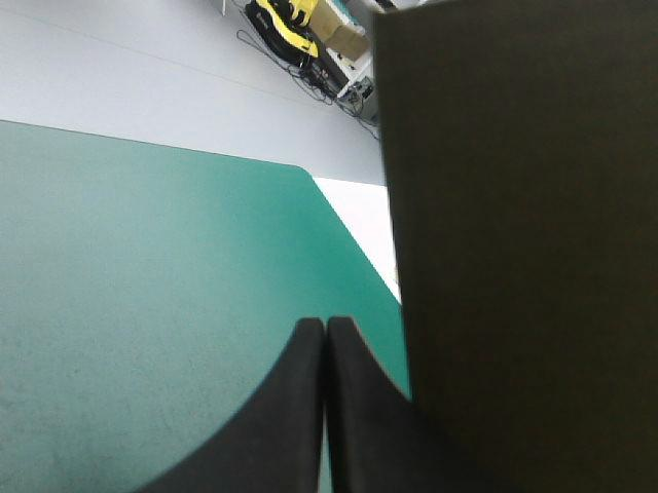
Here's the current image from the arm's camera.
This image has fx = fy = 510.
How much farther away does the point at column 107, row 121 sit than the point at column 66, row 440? 1.65 m
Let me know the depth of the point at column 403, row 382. 0.77 m
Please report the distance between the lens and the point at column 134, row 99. 2.30 m
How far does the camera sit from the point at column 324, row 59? 4.62 m
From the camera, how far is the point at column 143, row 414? 0.46 m
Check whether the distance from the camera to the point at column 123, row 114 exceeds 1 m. yes
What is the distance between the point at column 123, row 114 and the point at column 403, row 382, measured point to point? 1.84 m
